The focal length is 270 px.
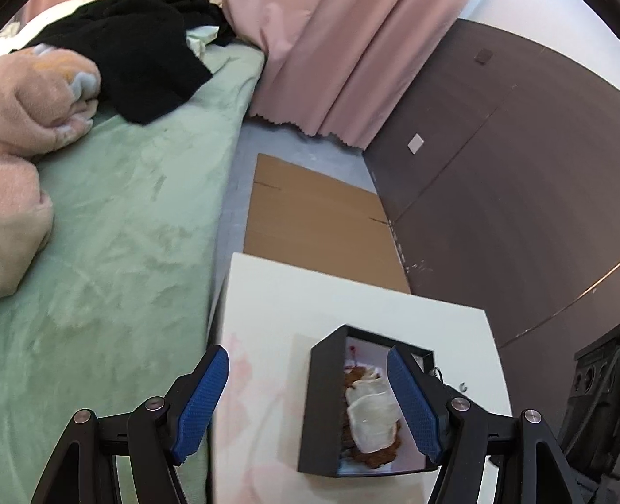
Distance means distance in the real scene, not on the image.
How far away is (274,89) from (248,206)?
2.153 ft

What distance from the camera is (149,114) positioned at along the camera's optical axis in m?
0.341

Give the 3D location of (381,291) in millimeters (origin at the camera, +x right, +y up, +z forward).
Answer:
(88, -47, 323)

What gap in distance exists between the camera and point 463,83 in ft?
3.036

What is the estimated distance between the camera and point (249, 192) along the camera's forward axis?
39.52 inches

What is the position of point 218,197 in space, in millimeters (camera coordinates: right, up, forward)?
(-111, 68, 316)

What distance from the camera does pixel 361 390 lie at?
0.640 feet

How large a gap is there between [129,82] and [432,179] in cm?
110.9

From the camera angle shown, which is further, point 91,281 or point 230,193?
point 230,193

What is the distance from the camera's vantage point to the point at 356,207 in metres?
1.249

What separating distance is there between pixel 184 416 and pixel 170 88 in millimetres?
513

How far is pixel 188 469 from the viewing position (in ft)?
0.427

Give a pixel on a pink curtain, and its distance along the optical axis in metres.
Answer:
(326, 48), 1.022 metres

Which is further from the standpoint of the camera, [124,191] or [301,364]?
[124,191]

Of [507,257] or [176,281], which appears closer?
[176,281]

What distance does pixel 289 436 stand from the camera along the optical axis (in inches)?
6.94

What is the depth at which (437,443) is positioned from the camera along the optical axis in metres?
0.057

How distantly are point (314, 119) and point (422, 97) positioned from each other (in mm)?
600

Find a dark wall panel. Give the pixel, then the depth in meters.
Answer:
(525, 189), 0.643 meters

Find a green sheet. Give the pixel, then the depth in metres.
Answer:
[126, 234], 0.217 metres
